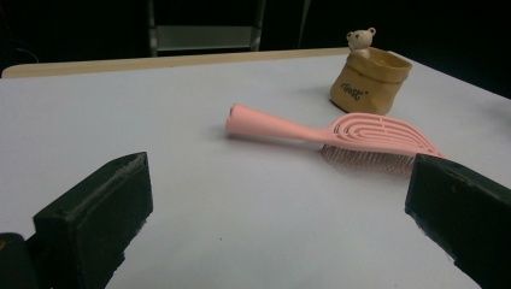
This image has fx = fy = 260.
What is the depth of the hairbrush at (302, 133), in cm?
26.2
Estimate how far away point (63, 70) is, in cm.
37.3
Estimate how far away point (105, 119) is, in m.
0.259
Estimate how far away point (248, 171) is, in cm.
23.3
